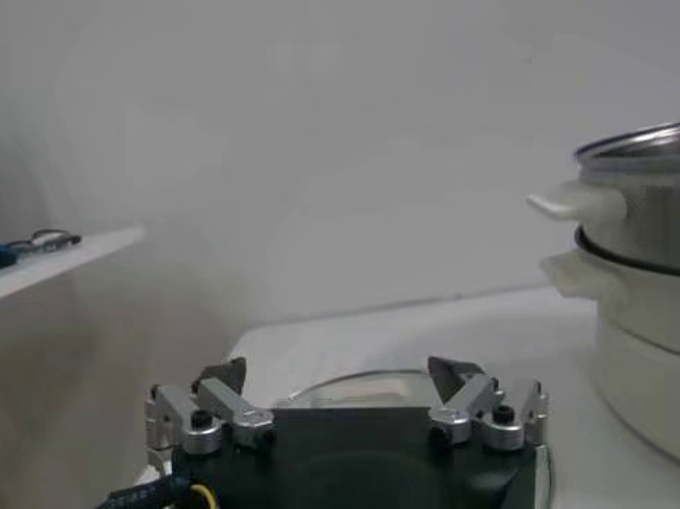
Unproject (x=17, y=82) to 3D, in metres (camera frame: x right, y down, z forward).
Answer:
(-0.527, -0.281, 0.710)

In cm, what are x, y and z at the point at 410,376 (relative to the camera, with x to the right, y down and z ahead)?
(7.8, 13.6, 51.0)

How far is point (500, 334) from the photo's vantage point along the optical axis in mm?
576

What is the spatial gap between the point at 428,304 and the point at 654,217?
0.434m

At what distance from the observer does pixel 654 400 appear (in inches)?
12.94

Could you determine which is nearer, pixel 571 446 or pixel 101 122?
pixel 571 446

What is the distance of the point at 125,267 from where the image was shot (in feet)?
2.514

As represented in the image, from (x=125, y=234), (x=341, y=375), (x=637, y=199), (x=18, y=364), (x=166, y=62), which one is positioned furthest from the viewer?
(x=18, y=364)

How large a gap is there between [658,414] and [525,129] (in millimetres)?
436

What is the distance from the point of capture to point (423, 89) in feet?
2.142

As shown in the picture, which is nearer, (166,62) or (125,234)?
(125,234)

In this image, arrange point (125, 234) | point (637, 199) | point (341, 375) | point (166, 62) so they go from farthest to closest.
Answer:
point (166, 62) → point (125, 234) → point (341, 375) → point (637, 199)

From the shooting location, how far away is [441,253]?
70.8 centimetres

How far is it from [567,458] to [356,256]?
1.393 feet

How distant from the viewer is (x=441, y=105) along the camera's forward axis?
65.6 centimetres

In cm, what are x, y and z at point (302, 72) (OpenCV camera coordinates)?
(-5.5, -26.5, 66.3)

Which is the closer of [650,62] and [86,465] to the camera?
[650,62]

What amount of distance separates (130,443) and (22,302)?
33.6 cm

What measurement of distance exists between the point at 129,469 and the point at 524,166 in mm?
897

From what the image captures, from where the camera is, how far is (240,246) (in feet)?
2.418

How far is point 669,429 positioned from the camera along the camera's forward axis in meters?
0.322

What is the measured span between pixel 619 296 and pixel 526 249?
0.374 m

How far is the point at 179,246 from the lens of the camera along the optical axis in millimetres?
747
